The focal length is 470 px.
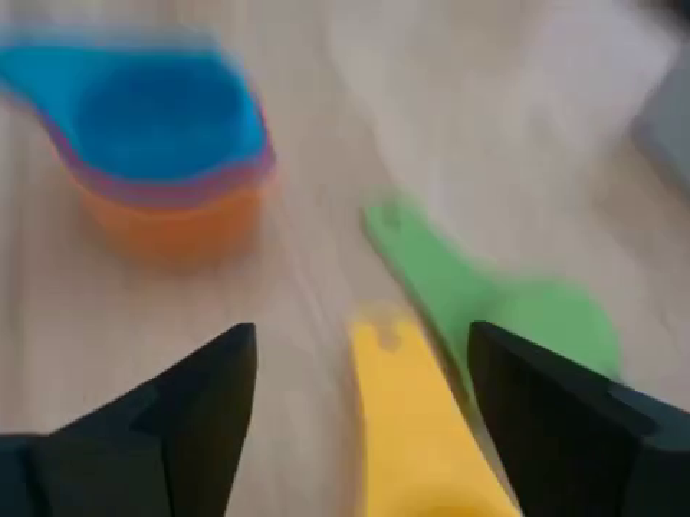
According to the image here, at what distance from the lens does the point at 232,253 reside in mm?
208

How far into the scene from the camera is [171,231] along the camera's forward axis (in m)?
0.183

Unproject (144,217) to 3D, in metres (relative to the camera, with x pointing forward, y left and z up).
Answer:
(0.171, 0.076, 0.015)

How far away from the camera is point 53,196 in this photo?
0.207m

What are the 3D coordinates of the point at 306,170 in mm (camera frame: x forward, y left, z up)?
(241, 20, 46)

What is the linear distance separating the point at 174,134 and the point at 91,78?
35 millimetres

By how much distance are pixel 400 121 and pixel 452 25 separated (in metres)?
0.112

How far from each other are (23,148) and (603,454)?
258 mm

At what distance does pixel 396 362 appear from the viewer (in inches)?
6.82

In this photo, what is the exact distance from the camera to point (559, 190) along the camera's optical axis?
26.6 centimetres

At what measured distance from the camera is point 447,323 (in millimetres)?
206

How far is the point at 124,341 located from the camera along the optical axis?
0.180 metres

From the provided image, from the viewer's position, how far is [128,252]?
0.199 m

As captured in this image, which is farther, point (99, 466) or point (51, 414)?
point (51, 414)

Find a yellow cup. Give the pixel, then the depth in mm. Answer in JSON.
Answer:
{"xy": [407, 418], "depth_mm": 158}

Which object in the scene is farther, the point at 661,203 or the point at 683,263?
the point at 661,203

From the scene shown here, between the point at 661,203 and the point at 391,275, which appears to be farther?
the point at 661,203

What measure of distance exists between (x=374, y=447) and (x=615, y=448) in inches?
3.90
